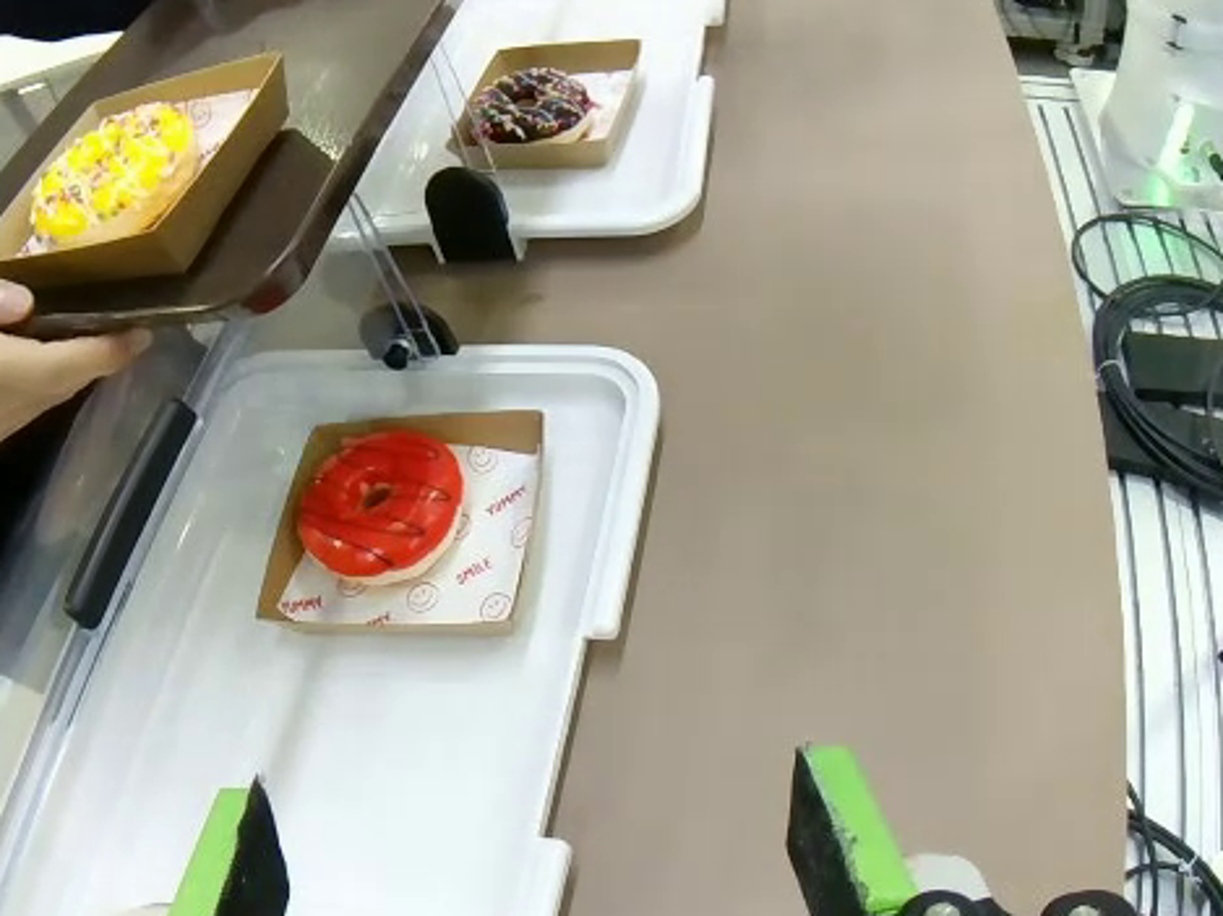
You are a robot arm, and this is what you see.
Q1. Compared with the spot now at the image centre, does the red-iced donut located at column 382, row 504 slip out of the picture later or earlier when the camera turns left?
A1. Later.

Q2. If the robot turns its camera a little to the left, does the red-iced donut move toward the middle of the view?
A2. Yes.

